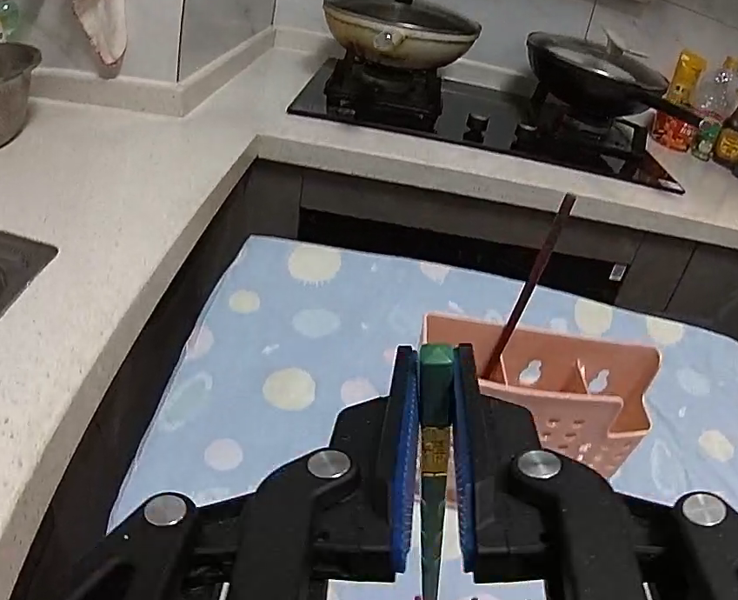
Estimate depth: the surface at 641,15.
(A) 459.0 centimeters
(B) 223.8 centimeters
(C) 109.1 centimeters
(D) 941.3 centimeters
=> C
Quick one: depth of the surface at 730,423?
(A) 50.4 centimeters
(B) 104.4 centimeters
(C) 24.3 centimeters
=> A
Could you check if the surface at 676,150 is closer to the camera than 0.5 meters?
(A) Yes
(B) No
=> B
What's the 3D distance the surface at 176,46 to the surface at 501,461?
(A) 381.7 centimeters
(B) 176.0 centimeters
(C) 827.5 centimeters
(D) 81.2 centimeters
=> D
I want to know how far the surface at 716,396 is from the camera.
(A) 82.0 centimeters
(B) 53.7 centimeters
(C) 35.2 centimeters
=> B
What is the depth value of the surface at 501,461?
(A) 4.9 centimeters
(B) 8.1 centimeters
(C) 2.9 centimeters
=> B
